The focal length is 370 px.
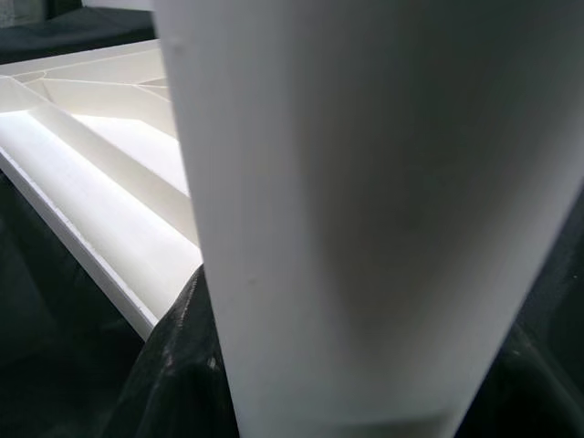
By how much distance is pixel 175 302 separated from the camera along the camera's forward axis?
7.0 cm

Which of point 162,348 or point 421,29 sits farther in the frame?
point 162,348

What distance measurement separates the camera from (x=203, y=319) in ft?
0.20

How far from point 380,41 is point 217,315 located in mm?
47

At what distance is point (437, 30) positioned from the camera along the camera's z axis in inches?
1.51

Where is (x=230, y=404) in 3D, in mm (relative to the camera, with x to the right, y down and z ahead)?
(-10, 32, 61)

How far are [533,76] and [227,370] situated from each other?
62mm

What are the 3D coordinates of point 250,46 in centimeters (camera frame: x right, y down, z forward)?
(-0.5, -1.9, 4.1)

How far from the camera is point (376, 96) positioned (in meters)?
0.04

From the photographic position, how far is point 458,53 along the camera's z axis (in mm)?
40

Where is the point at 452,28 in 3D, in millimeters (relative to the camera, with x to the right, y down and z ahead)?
(17, -19, 38)

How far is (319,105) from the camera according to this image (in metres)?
0.04

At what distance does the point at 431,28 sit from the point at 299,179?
0.074 ft

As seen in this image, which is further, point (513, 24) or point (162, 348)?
point (162, 348)

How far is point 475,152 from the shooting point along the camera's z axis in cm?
4.6

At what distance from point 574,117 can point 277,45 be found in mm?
44

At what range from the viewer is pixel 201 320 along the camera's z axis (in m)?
0.06

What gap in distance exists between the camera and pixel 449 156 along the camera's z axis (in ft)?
0.15

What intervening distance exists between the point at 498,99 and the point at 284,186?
2.8 cm
